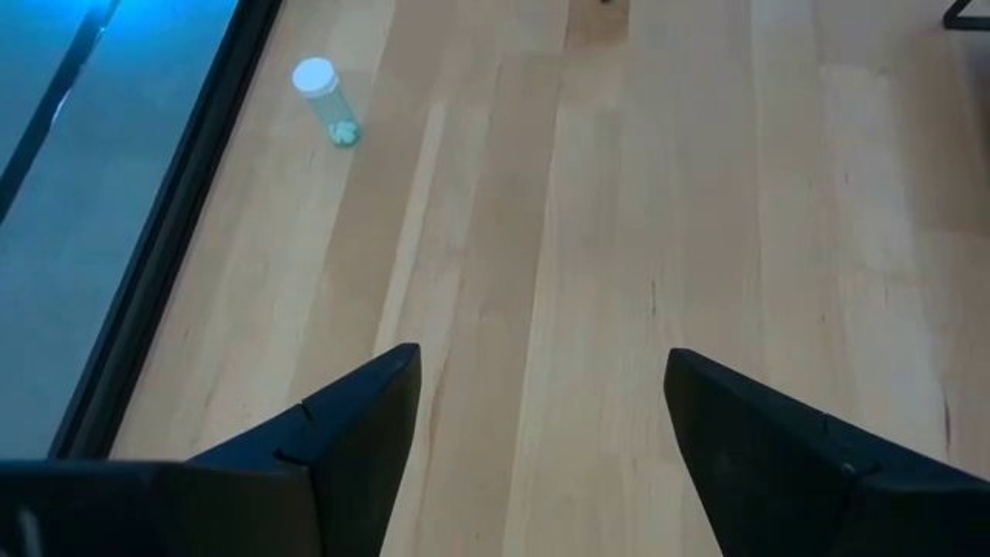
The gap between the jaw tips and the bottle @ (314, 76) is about 28.2 centimetres.
